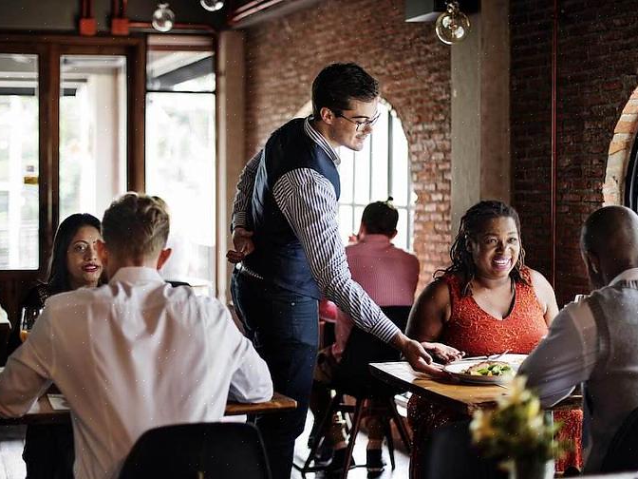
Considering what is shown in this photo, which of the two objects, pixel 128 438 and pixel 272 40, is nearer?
pixel 128 438

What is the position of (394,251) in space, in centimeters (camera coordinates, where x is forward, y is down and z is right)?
(627, 7, 45)

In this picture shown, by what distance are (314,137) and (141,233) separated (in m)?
1.25

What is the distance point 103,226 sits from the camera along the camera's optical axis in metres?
2.71

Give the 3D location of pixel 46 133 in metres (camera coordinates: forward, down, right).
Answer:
(10.11, -1.02, -2.64)

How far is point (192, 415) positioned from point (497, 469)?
0.74 metres

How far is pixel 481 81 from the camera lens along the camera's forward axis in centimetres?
649

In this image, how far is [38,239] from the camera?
10127mm

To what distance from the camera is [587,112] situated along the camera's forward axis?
5771 mm

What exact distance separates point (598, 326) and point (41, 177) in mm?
8011

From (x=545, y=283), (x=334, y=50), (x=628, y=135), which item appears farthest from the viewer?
(x=334, y=50)

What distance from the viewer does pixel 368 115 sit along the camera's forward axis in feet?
12.3

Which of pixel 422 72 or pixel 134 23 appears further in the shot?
pixel 134 23

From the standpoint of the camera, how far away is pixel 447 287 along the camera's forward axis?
13.6 feet

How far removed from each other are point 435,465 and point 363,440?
455 cm

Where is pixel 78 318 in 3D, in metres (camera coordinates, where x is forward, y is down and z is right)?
(2.55, 0.19, -0.59)

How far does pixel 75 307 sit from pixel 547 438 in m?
1.34

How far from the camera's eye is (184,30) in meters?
10.5

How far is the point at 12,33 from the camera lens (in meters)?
9.94

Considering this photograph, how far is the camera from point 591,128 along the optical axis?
226 inches

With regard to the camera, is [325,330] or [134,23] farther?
[134,23]

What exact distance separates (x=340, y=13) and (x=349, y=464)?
4.22 m

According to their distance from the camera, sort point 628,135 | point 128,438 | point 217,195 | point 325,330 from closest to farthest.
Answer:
point 128,438
point 628,135
point 325,330
point 217,195
